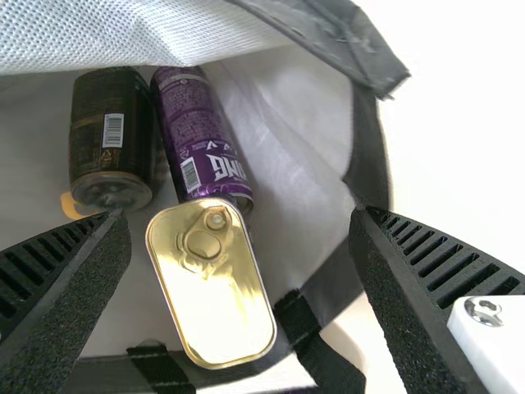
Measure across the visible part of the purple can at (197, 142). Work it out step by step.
Real size ~ 5.3 cm
Edges: (166, 150), (229, 134)
Size in pixels = sqrt((229 - 166)**2 + (150 - 134)**2) = 65 px
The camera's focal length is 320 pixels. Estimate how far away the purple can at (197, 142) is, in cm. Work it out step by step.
Distance = focal length * real size / size in pixels = 320 * 5.3 / 65 = 26.1 cm
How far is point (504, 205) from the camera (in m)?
0.26
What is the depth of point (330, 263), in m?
0.21
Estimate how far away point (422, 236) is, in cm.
9.1
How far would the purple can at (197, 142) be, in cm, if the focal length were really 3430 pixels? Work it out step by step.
Distance = focal length * real size / size in pixels = 3430 * 5.3 / 65 = 279.7 cm
